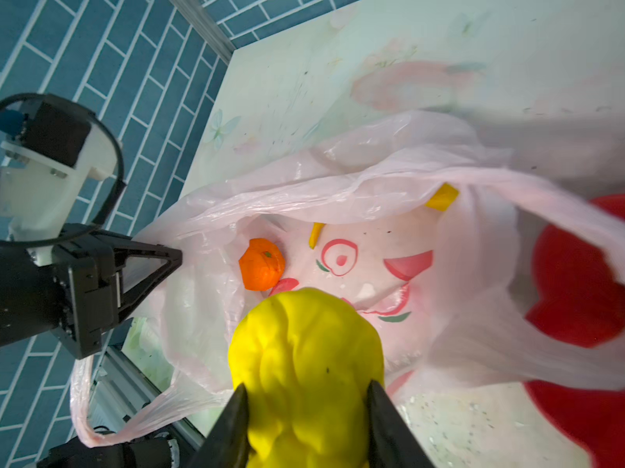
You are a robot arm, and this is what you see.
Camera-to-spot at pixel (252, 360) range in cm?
8.6 centimetres
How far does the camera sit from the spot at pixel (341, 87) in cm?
44.0 centimetres
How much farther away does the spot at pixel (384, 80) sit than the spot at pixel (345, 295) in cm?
7.6 centimetres
